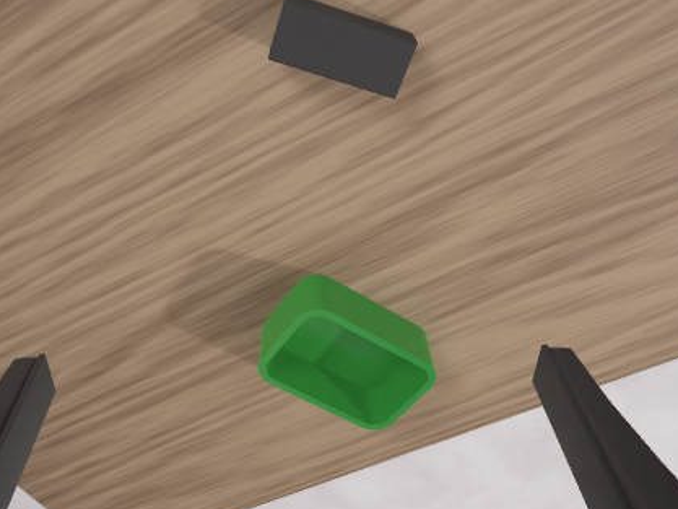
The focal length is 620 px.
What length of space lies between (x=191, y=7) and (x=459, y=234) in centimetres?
19.8

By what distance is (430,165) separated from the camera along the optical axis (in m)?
0.35

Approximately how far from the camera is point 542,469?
1.653 ft

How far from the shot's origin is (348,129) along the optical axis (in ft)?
1.10

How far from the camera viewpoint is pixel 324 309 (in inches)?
14.23

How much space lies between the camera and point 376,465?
0.50 meters

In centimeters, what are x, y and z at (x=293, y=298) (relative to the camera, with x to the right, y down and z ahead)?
(-2.8, 2.6, 38.4)

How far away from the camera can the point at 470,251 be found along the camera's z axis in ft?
1.26

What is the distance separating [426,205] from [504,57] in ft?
0.30

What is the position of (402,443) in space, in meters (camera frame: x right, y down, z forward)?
(0.047, 0.139, 0.480)

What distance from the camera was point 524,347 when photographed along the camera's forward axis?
0.43 m

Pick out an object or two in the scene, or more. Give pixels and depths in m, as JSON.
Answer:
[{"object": "tray", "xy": [345, 356], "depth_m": 0.424}, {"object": "block", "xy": [342, 46], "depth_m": 0.288}]

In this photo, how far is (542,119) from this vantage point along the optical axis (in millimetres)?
336
